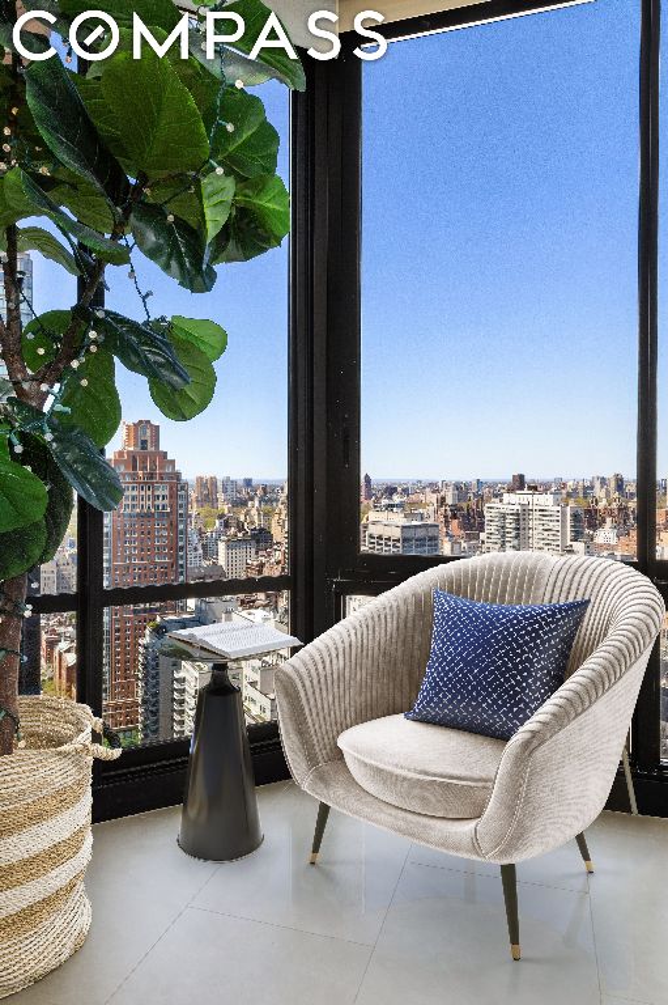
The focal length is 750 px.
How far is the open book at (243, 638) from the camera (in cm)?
220.7
